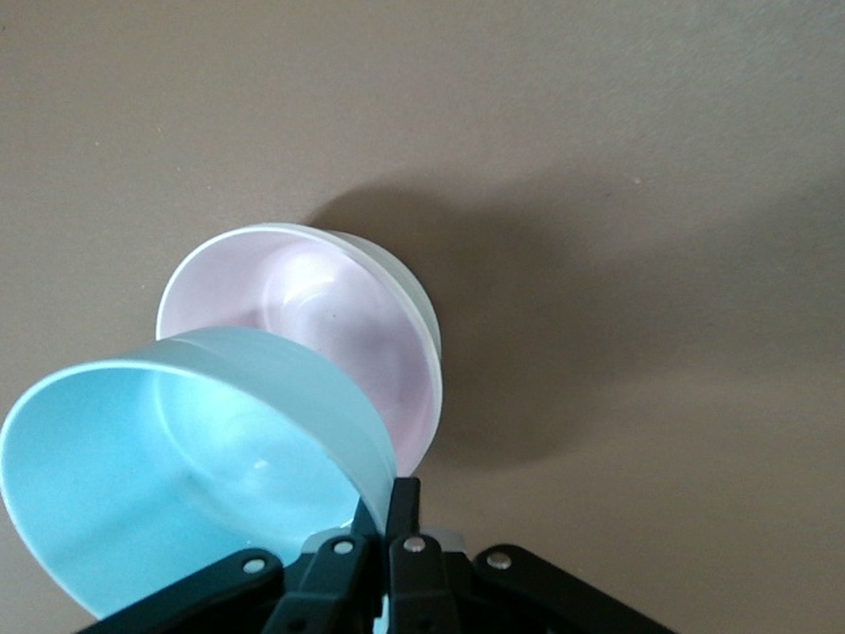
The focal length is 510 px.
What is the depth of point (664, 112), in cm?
18.0
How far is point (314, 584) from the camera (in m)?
0.100
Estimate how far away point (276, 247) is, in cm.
21.4
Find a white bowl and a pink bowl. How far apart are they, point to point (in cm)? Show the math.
White bowl: pixel (412, 295), depth: about 21.0 cm
Pink bowl: pixel (337, 332), depth: about 23.0 cm
Offset across the image: about 3.8 cm
Depth offset = 23.0 - 21.0 = 2.0 cm
Straight-line distance = sqrt(offset across the image^2 + depth offset^2) = sqrt(3.8^2 + 2.0^2) = 4.3 cm
